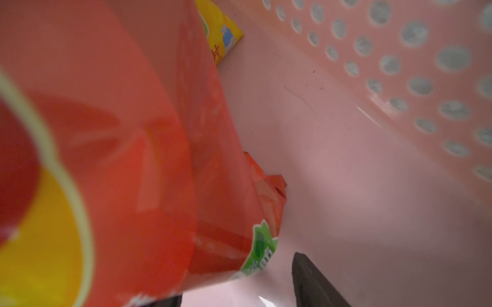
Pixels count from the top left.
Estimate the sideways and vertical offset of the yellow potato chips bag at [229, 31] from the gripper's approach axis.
Left 0.009 m, up 0.113 m.

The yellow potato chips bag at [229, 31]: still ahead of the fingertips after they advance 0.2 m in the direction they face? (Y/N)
N.

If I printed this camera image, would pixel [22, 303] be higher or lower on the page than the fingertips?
Lower.

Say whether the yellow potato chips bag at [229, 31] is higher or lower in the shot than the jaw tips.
Higher.

